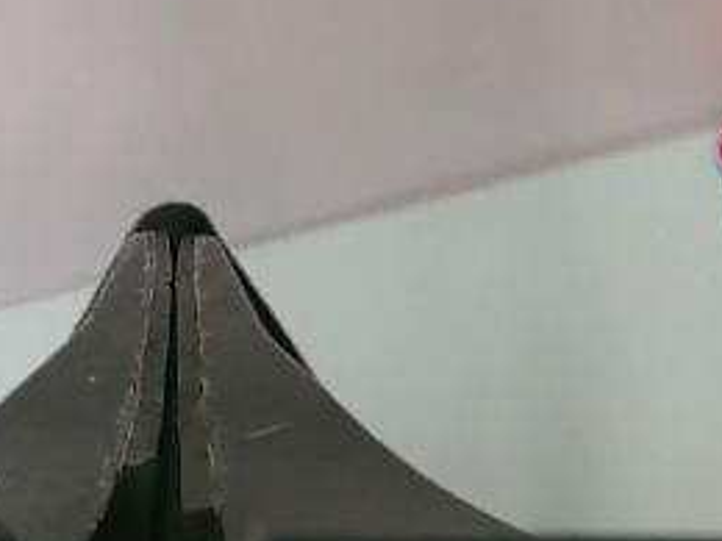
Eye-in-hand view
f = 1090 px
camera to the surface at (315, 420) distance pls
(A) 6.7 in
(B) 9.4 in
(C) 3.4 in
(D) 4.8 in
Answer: (C) 3.4 in
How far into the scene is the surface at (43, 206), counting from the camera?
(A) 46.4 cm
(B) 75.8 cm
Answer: (B) 75.8 cm
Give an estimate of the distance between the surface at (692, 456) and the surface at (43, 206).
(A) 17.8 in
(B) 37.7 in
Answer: (A) 17.8 in
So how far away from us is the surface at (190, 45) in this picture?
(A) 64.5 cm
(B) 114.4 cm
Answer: (A) 64.5 cm
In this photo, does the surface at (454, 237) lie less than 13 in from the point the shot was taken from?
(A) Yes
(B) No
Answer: (B) No
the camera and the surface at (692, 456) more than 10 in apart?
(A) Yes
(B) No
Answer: (A) Yes
